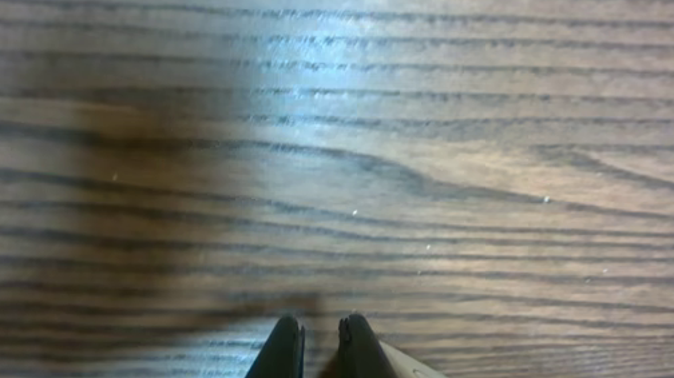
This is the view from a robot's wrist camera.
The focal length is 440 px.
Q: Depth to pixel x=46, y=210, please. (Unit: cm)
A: Approx. 8.9 centimetres
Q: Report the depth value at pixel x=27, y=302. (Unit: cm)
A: Approx. 9.0 centimetres
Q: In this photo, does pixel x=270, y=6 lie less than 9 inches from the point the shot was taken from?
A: Yes
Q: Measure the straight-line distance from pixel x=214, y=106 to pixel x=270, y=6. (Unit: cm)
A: Approx. 2.6 centimetres
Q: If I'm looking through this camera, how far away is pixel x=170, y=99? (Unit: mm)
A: Approx. 93 millimetres
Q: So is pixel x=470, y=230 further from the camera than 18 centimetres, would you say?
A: No
